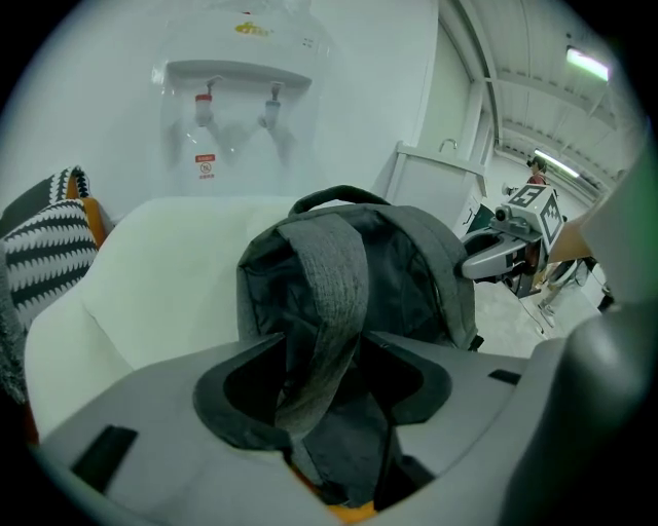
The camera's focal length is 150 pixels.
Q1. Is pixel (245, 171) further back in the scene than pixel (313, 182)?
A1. no

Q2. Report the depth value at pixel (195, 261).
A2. 12.9 cm

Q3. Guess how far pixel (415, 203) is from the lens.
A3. 81.5 cm

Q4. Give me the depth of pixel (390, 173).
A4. 86.7 cm

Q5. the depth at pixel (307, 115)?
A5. 23.6 cm

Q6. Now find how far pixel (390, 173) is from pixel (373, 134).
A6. 29.0 cm

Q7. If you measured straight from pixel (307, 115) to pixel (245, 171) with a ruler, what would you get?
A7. 16.4 cm

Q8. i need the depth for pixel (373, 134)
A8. 64.8 cm

